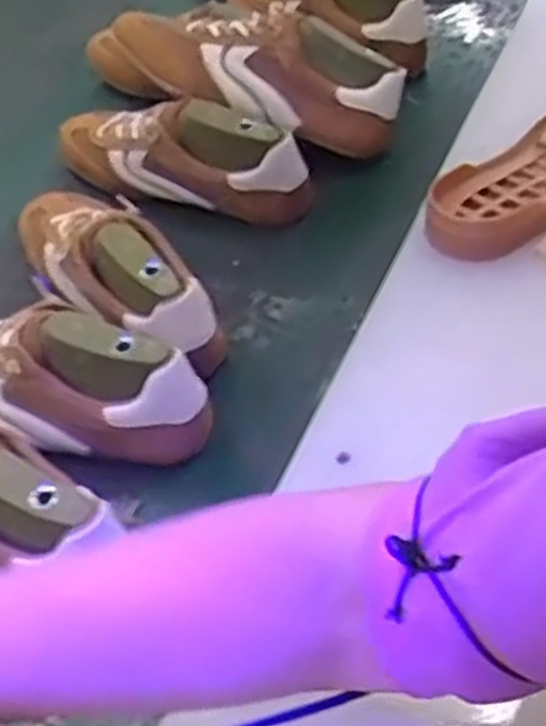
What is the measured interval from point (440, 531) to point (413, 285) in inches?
13.99

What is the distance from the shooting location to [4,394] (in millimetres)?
663

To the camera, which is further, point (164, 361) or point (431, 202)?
point (431, 202)

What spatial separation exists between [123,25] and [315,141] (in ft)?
0.680

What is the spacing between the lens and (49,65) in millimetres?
1080

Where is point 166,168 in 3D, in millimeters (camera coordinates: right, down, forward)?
(-95, -173, 839)

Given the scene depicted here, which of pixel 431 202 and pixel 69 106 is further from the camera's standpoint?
pixel 69 106

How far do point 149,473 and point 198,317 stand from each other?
0.116 meters

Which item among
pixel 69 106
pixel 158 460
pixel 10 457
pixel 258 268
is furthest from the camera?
pixel 69 106

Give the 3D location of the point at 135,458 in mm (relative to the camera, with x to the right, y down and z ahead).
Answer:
(-95, 66, 648)

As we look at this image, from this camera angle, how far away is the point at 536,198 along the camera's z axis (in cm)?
70.9

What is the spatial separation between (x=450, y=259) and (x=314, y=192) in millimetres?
214

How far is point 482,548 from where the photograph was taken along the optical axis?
0.310m

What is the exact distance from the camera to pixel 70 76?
1.051 meters

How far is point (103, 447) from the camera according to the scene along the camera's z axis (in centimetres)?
64.7

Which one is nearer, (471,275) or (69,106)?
(471,275)

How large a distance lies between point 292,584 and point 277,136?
512mm

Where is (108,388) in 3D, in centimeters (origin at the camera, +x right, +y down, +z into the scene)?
(-10.9, 1.7, 62.6)

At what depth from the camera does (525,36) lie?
3.309 ft

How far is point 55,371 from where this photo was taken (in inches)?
25.10

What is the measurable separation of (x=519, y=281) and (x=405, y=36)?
16.03 inches

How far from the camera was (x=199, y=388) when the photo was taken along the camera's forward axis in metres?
0.640

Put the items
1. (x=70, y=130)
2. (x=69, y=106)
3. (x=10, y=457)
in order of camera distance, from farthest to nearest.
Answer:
(x=69, y=106) > (x=70, y=130) > (x=10, y=457)
